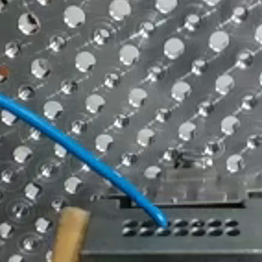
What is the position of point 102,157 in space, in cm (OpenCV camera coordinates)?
(-1.4, 1.3, 26.6)

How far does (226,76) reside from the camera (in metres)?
0.24

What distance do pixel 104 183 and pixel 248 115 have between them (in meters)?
0.08

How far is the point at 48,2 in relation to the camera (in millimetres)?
240

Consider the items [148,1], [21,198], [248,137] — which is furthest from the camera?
[21,198]

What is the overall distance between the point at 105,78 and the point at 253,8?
7.1cm

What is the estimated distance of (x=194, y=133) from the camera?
0.842ft

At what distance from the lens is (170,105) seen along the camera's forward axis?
0.25 metres

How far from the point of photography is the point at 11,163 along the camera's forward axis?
0.889ft

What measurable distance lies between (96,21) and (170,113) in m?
0.05

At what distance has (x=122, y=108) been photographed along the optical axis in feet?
0.83

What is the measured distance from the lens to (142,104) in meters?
0.25

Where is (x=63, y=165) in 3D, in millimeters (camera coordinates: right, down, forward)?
(-32, 16, 268)

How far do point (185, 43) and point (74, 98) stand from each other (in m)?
0.06

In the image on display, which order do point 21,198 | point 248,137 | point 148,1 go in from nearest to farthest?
point 148,1
point 248,137
point 21,198

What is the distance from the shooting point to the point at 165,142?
260 mm

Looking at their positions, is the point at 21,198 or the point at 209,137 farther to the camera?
the point at 21,198

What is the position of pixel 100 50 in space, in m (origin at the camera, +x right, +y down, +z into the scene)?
(-0.013, -0.035, 0.245)

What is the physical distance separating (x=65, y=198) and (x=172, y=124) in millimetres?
66

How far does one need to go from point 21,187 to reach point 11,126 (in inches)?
1.26

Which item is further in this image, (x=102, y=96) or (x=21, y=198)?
(x=21, y=198)

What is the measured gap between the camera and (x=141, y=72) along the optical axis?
24.7 centimetres
